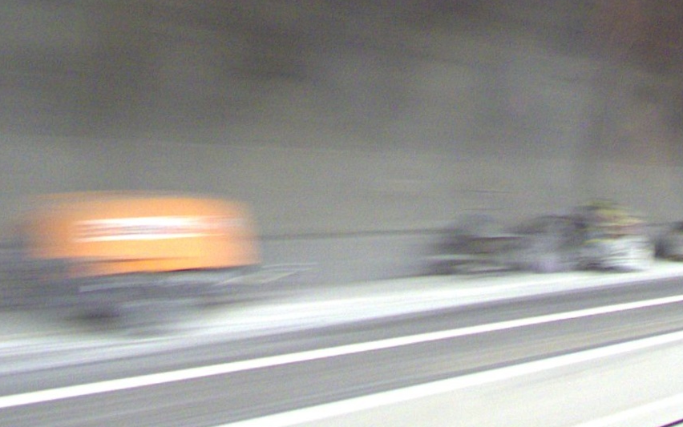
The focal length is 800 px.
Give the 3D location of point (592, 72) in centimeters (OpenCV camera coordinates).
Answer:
(500, -270, 1544)

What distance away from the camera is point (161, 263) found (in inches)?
332

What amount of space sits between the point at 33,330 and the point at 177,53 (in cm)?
402

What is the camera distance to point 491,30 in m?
13.4

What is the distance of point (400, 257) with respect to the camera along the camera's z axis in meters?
13.1

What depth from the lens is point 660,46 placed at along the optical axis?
16.1 m

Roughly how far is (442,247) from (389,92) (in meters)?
2.77

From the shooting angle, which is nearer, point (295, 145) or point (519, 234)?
point (295, 145)

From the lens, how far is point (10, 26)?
371 inches

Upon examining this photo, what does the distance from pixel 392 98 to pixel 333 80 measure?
1.24m

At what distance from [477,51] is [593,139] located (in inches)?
163

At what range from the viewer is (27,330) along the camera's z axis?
8365 mm

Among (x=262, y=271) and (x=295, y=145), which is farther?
(x=295, y=145)

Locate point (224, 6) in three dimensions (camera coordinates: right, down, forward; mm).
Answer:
(-1553, -2663, 10688)

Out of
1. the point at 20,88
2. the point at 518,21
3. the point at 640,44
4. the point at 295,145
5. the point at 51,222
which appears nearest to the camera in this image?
the point at 51,222

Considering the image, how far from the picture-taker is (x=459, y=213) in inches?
551

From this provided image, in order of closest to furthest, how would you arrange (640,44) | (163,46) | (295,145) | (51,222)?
1. (51,222)
2. (163,46)
3. (295,145)
4. (640,44)

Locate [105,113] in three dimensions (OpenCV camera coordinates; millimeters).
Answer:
(-2976, -1233, 10356)

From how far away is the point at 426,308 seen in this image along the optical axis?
10.2 m

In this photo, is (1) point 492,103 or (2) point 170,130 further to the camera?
(1) point 492,103

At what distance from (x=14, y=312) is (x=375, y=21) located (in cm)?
635

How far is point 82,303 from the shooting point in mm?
7928

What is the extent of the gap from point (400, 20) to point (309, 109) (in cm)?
201
